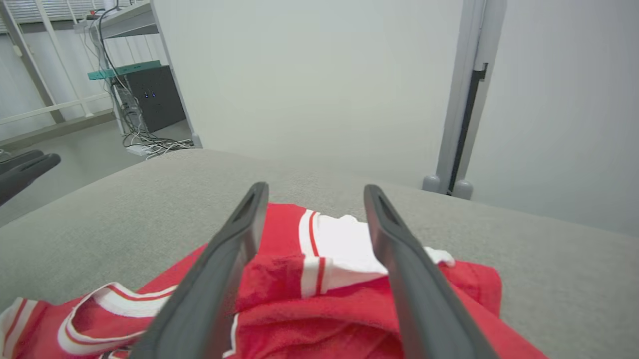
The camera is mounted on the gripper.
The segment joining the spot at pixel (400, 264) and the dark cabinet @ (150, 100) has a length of 217.5 cm.
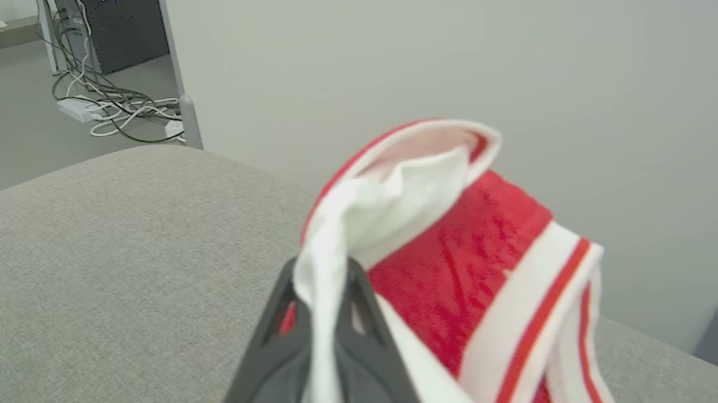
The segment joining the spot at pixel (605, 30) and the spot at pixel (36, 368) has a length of 51.1 cm.
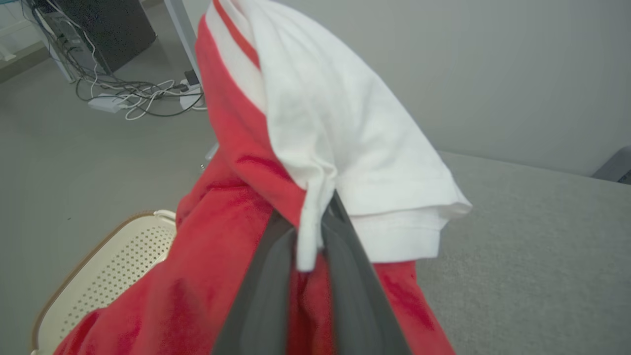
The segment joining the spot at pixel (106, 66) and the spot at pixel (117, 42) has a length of 15.7 cm.
